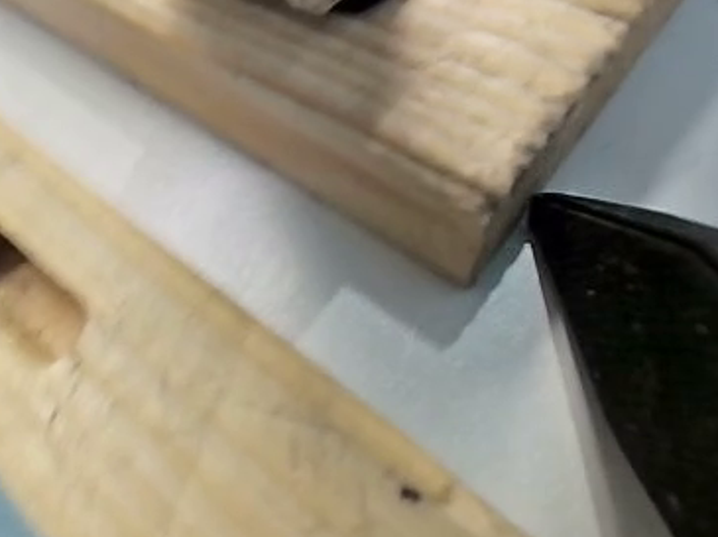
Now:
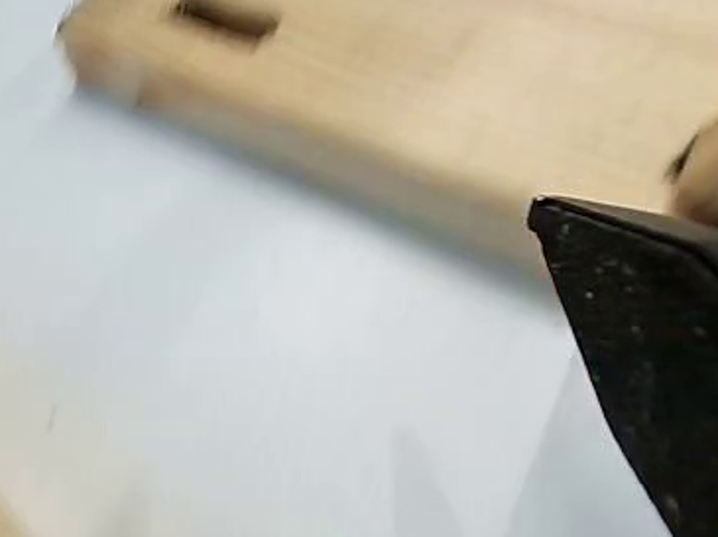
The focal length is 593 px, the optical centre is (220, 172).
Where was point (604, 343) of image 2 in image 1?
on the gripper
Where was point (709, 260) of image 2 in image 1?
on the gripper
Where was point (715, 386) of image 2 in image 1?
on the gripper
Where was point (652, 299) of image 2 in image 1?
on the gripper
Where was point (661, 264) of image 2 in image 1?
on the gripper
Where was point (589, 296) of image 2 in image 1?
on the gripper
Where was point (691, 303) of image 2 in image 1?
on the gripper
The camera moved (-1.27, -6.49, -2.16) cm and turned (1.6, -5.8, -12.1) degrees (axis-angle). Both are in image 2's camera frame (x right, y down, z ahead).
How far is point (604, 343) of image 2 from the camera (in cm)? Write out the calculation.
Same point in image 1: it moves with the camera, so can't triangulate
Estimated depth ≈ 7.9 cm
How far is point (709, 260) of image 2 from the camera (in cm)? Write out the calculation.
Same point in image 1: it moves with the camera, so can't triangulate
Estimated depth ≈ 6.3 cm
